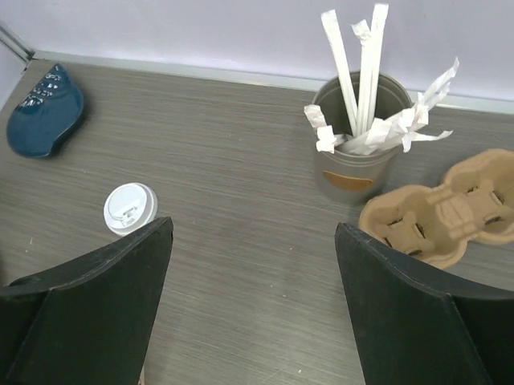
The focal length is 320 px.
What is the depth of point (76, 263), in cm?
9.0
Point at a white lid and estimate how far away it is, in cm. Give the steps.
Location: (131, 204)
Edges: (105, 220), (154, 193)
Span in pixels = sqrt((154 - 105)^2 + (220 - 193)^2) = 56 px
Physical span: about 8.8 cm
Distance from the camera = focal length * physical span / span in pixels = 320 * 8.8 / 56 = 50.3 cm
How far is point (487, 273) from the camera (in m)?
0.380
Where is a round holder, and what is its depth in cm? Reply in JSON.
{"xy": [350, 180], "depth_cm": 35.5}
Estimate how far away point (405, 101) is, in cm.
32.2
